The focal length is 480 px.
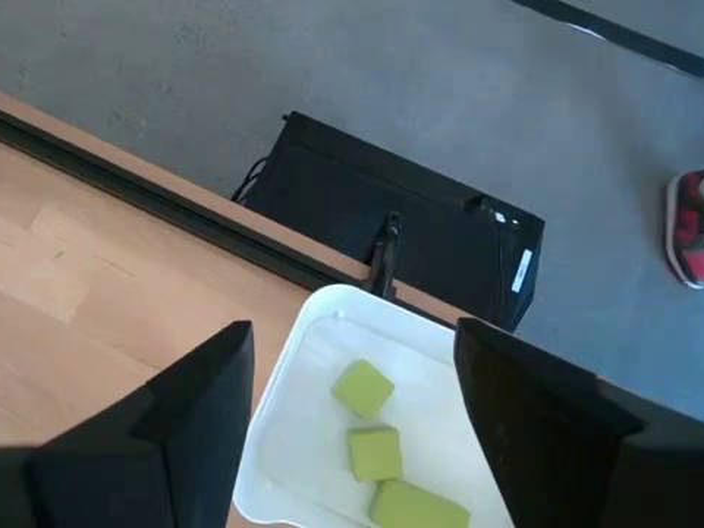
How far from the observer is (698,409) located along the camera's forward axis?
1280mm

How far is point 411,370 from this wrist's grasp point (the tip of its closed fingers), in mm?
249

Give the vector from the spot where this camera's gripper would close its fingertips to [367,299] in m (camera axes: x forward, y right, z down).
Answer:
(0.173, 0.008, 0.003)

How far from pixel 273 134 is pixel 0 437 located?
1099 millimetres

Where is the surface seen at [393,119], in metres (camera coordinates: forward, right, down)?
(1.366, 0.116, -0.411)

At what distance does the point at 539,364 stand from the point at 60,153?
39.0cm

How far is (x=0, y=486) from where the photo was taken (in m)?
0.03

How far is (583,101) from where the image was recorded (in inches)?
58.03

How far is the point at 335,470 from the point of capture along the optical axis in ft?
1.08

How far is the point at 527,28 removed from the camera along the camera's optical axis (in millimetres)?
1512

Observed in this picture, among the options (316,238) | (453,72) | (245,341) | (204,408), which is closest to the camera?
(204,408)

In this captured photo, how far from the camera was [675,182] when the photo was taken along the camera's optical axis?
4.631 feet

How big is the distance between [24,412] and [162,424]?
0.34m

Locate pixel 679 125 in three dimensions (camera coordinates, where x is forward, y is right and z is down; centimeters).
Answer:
(149.8, 97.5, -41.4)

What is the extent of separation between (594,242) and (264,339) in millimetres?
1257

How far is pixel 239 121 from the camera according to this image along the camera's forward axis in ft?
4.24

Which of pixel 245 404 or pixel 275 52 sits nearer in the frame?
pixel 245 404

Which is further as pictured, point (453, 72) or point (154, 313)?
point (453, 72)

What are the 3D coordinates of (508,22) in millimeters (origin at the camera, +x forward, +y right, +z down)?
(1509, 480, -747)

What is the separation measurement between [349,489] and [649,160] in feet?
4.89

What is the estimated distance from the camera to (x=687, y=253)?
134.1 centimetres

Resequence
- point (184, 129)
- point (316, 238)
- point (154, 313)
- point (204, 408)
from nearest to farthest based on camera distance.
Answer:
point (204, 408) → point (154, 313) → point (316, 238) → point (184, 129)

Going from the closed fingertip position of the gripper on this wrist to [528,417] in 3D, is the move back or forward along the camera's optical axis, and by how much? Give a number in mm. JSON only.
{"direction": "back", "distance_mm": 31}

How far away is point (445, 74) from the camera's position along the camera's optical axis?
143.1 cm

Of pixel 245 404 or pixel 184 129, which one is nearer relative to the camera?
pixel 245 404

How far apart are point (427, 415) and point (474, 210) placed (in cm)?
50.2

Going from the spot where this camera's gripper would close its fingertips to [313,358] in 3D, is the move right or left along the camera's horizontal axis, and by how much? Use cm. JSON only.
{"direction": "left", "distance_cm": 3.0}
